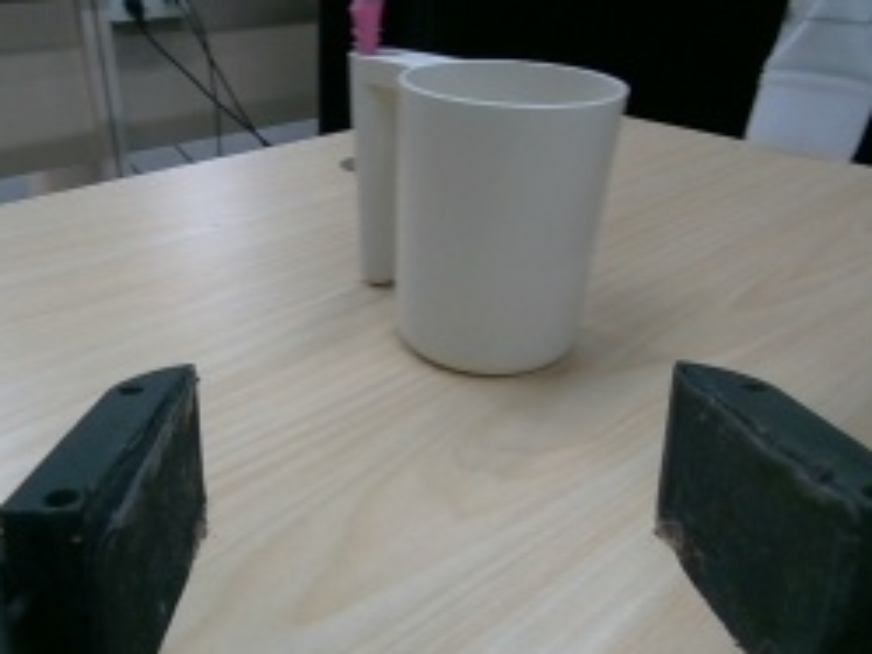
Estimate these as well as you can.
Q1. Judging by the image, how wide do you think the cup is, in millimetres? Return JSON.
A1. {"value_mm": 68}

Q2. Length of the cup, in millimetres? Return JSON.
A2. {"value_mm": 118}

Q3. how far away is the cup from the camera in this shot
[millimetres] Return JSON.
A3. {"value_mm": 242}

